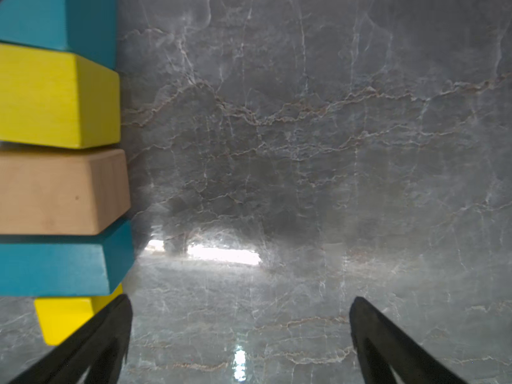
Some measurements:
closest to end effector among the yellow cube @ column 7, row 92 and the teal brick @ column 34, row 266 - The teal brick.
